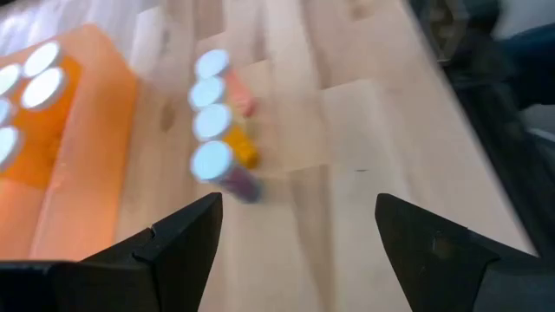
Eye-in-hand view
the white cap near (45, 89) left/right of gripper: Left
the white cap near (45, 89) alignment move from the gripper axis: Left 9 in, up 1 in
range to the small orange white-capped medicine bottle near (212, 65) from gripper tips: 6 in
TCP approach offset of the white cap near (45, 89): 7 in
